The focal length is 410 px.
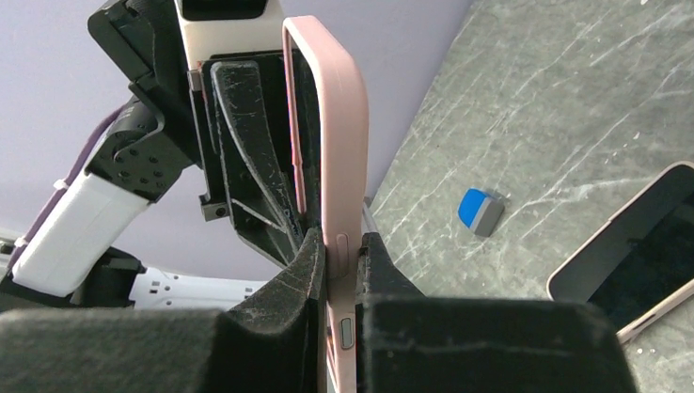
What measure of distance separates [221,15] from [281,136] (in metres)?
0.067

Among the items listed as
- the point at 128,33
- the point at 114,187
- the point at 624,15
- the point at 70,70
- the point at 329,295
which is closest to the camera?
the point at 329,295

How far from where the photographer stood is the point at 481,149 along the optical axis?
51.6 cm

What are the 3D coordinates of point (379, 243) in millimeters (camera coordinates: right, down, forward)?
(10, 15, 126)

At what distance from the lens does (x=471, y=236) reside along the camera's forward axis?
485mm

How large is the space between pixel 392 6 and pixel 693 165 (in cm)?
50.0

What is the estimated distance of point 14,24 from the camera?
2.010 feet

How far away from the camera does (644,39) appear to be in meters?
0.339

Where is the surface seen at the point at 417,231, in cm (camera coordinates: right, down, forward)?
(10.5, 5.2, 60.4)

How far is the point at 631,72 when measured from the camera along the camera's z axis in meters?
0.342

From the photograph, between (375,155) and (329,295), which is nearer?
(329,295)

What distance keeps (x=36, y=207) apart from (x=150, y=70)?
2.170 feet

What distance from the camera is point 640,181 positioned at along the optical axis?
1.018ft

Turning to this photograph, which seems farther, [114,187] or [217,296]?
[217,296]

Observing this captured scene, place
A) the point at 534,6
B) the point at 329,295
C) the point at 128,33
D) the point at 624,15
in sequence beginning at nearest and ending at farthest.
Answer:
the point at 329,295 → the point at 128,33 → the point at 624,15 → the point at 534,6

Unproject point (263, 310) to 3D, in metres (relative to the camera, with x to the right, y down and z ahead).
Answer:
(-0.016, 0.021, 0.078)

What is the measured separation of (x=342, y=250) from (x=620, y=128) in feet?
1.084

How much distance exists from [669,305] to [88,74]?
2.573ft

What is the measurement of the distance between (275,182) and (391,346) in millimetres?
171

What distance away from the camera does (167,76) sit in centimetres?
27.1

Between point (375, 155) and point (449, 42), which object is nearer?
point (449, 42)

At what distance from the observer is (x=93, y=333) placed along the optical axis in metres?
0.034

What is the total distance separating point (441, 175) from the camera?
586 mm
